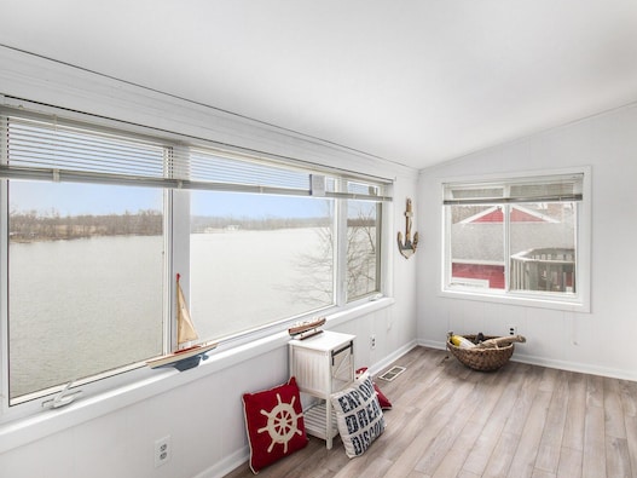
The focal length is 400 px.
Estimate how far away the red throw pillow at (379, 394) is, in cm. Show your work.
Edges: (359, 367), (390, 409)
Actual span ~ 40.6 cm
Span in pixels = sqrt((390 - 359)**2 + (409 - 367)**2) = 52 px
Distance = focal length * actual span / span in pixels = 400 * 40.6 / 52 = 312.3 cm
